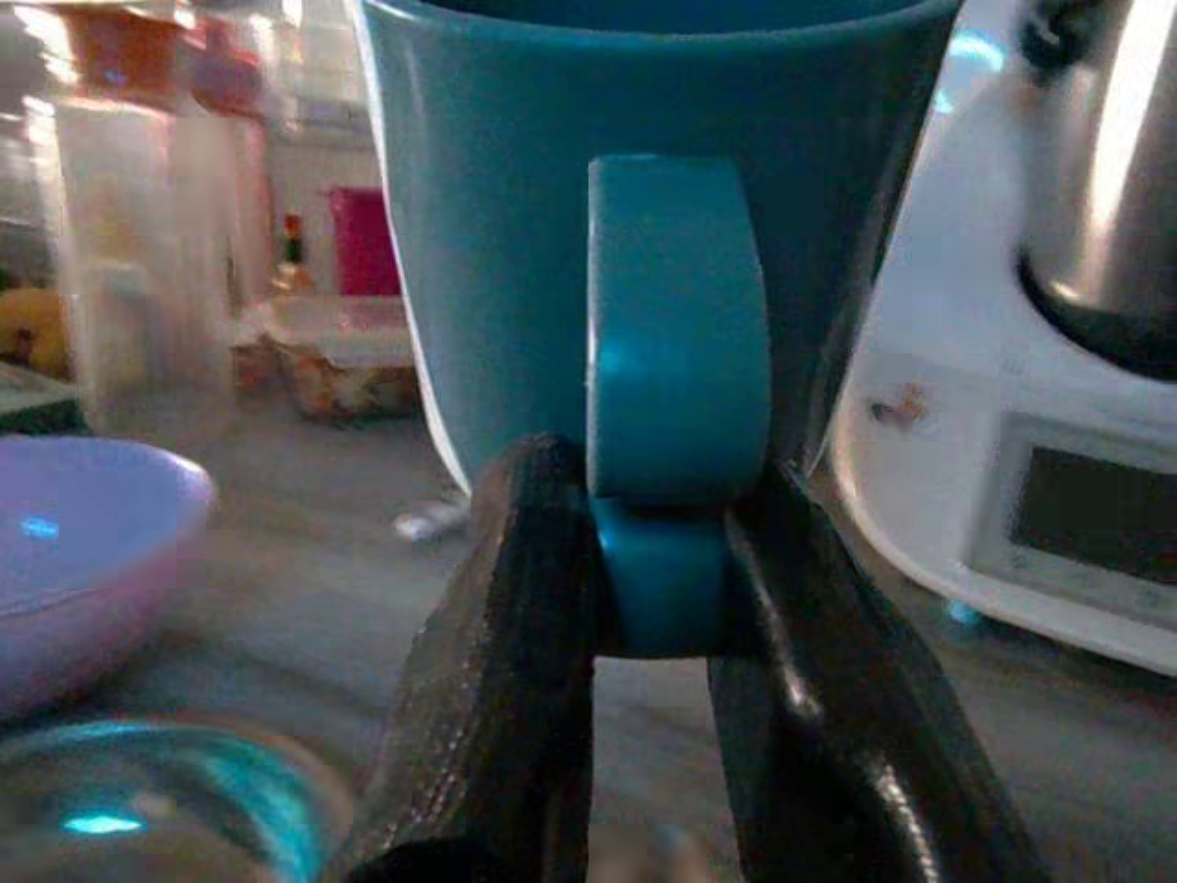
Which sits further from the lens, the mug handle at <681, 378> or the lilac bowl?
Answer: the lilac bowl
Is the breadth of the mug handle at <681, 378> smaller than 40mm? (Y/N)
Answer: Y
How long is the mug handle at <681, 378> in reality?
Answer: 51mm
